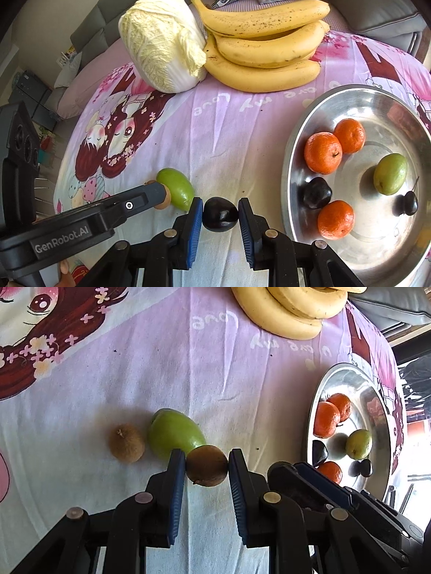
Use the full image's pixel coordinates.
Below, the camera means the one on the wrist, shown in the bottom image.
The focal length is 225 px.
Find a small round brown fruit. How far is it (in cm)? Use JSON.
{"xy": [206, 466], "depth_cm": 11.3}
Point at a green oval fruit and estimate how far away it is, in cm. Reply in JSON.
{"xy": [175, 435], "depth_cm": 14.2}
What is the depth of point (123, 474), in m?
0.147
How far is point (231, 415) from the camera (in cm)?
19.5
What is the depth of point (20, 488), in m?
0.111
